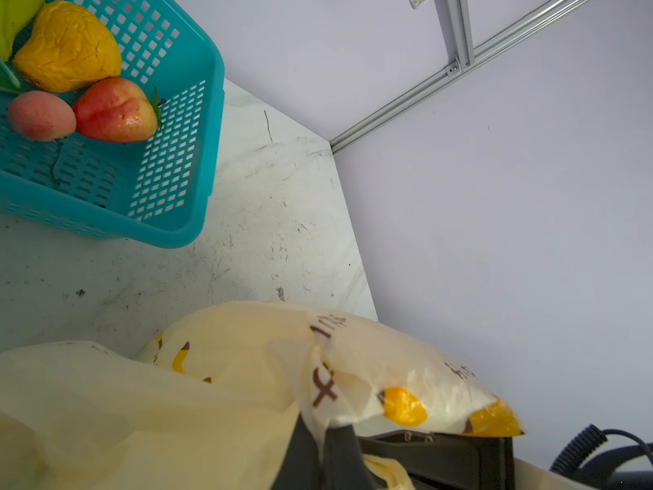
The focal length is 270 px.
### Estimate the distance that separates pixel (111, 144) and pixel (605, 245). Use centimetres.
Straight line: 84 cm.

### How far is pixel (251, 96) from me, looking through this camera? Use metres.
Its depth is about 0.55 m.

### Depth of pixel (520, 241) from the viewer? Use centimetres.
Looks like 63 cm.

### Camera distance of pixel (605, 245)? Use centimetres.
Maybe 55 cm.

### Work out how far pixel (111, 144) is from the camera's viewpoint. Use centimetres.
Approximately 30 cm.

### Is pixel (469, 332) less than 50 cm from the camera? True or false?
false

